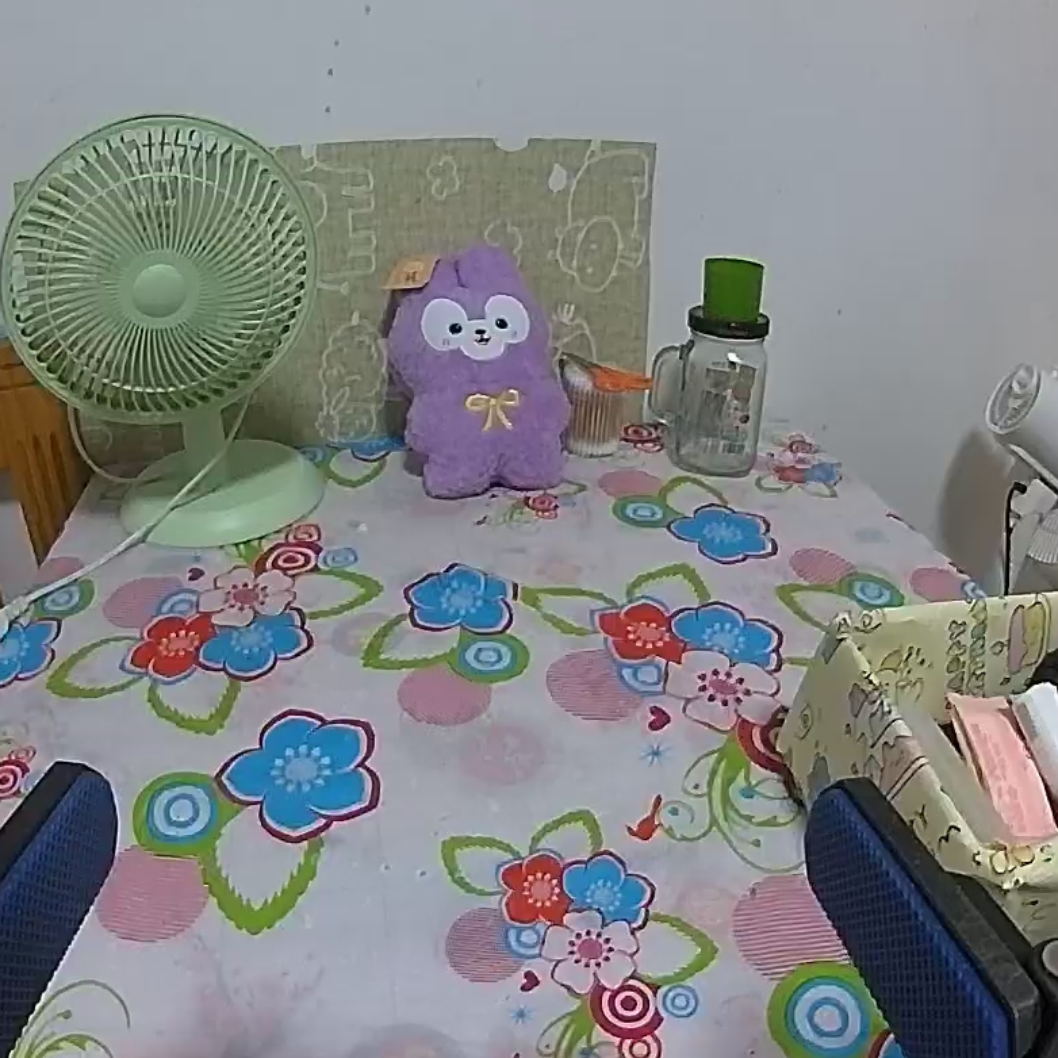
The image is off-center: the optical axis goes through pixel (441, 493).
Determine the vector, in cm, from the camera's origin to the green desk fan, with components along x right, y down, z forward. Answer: -19.0, -18.1, 48.6
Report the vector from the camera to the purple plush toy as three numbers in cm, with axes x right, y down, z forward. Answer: 0.7, -15.3, 67.8
